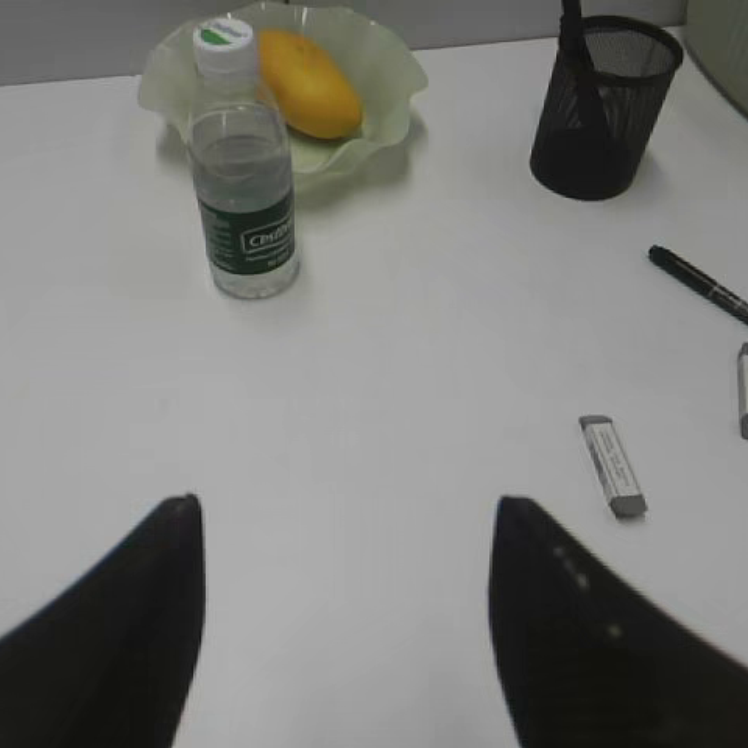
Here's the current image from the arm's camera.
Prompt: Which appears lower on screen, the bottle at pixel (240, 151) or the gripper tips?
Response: the gripper tips

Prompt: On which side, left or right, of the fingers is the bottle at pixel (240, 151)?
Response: left

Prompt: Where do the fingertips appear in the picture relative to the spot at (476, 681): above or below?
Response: above

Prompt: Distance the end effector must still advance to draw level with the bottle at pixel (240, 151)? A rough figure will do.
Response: 0.33 m

